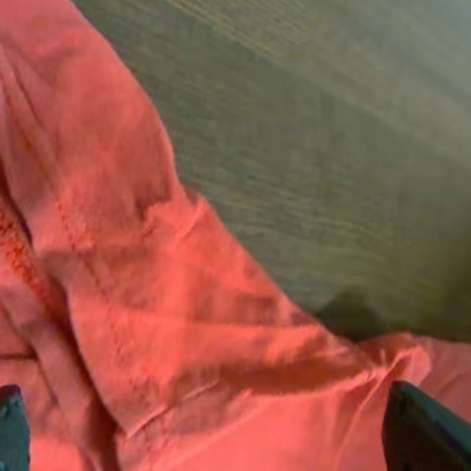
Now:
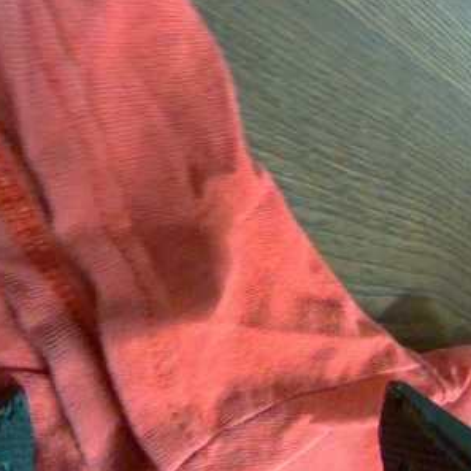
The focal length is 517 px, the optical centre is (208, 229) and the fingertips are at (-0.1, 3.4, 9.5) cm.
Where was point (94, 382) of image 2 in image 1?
[71, 365]
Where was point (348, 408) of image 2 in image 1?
[284, 385]
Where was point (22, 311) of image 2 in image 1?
[13, 312]
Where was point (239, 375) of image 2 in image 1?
[189, 358]
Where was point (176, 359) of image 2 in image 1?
[134, 345]
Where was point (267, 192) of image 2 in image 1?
[203, 214]
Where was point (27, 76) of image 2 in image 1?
[11, 143]
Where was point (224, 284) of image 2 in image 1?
[171, 287]
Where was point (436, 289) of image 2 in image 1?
[372, 287]
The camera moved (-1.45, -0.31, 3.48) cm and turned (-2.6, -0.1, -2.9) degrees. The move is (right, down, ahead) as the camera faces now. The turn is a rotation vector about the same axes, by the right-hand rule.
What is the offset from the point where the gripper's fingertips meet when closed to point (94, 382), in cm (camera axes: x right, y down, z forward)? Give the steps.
In image 1: (71, 365)
Lens distortion: small
Without the rotation = (71, 365) rotated by (2.6, 0.1, 2.9) degrees = (67, 333)
Shift in y = 333 - 382 = -49 px
Pixels from centre = 333 - 229 = 104 px
Depth = (focal length · move down - pixels from centre · move ahead) / shift = (517 · (-0.31) - 104 · 3.48) / (-49) = (-160.27 - 361.92) / (-49) = -522.19 / (-49) = 10.7 cm
Right of the camera = (x - centre x) · depth / focal length = (94 - 208) · 10.7 / 517 = -2.4 cm
Down from the camera = (y - centre y) · depth / focal length = (382 - 229) · 10.7 / 517 = 3.2 cm
Offset = (right, down, depth) - fingertips = (-2.4, 3.2, 10.7) - (-0.1, 3.4, 9.5) = (-2.3, -0.2, 1.2) cm
Would the fingertips close on that exact spot? maybe
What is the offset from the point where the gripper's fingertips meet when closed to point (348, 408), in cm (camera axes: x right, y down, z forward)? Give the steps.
In image 1: (284, 385)
Lens distortion: small
Without the rotation = (284, 385) rotated by (2.6, 0.1, 2.9) degrees = (277, 363)
Shift in x = 277 - 348 = -71 px
Pixels from centre = 277 - 208 = 69 px
Depth = (focal length · move right - pixels from centre · move ahead) / shift = (517 · (-1.45) - 69 · 3.48) / (-71) = (-749.65 - 240.12) / (-71) = -989.77 / (-71) = 13.9 cm
Right of the camera = (x - centre x) · depth / focal length = (348 - 208) · 13.9 / 517 = 3.8 cm
Down from the camera = (y - centre y) · depth / focal length = (408 - 229) · 13.9 / 517 = 4.8 cm
Offset = (right, down, depth) - fingertips = (3.8, 4.8, 13.9) - (-0.1, 3.4, 9.5) = (3.9, 1.4, 4.4) cm
Would the fingertips close on that exact spot? no
